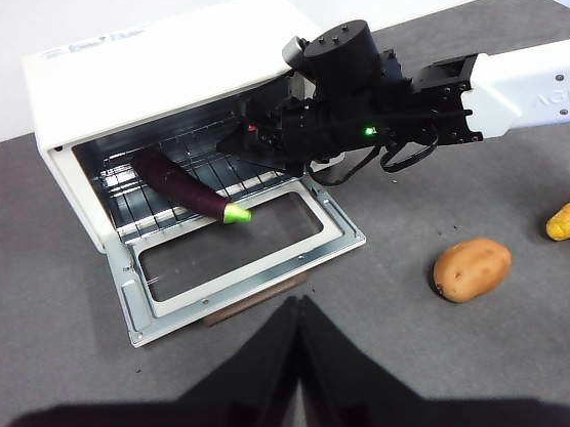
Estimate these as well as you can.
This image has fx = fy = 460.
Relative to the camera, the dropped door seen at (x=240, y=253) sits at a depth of 62.1 cm.
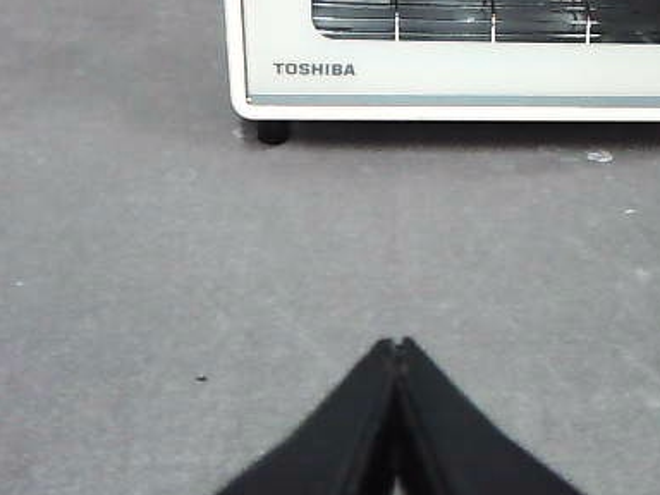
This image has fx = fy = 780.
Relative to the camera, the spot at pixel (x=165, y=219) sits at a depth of 37.9 cm.
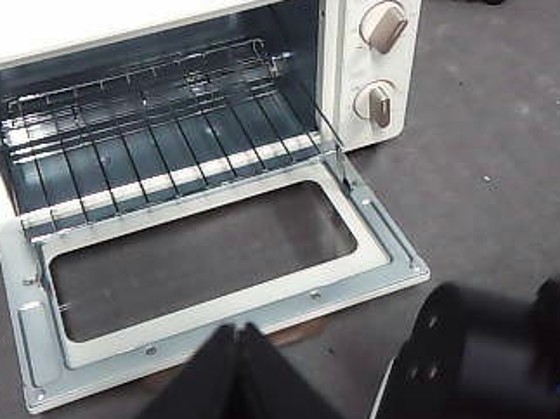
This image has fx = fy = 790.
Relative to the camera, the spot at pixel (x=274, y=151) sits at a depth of 65.7 cm.
